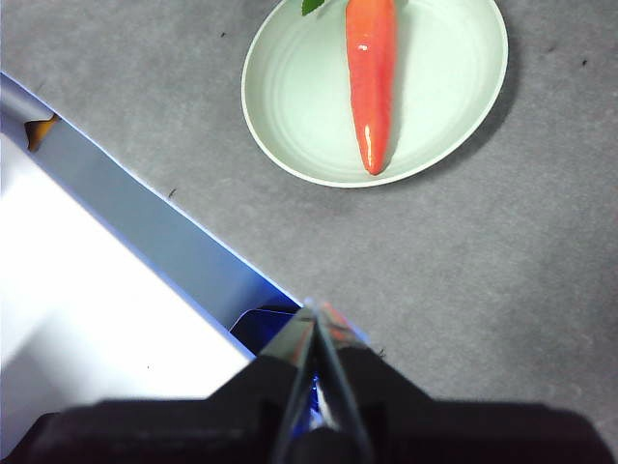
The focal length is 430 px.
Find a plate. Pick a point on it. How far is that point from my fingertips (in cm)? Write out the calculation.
Where the fingertips would meet: at (316, 314), depth ≈ 13.4 cm
Plate: at (290, 106), depth ≈ 35.7 cm
Ahead = object depth − fingertip depth = 35.7 − 13.4 = 22.3 cm
Right of the fingertips ≈ -2.2 cm
Down from the fingertips ≈ -12.8 cm
Total distance = √(ahead² + right² + down²) = √(22.3² + (-2.2)² + (-12.8)²) = 25.8 cm
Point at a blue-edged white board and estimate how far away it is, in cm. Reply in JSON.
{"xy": [117, 290], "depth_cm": 38.8}
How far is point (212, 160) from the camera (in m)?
0.367
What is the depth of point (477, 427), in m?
0.054
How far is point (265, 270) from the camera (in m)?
0.326
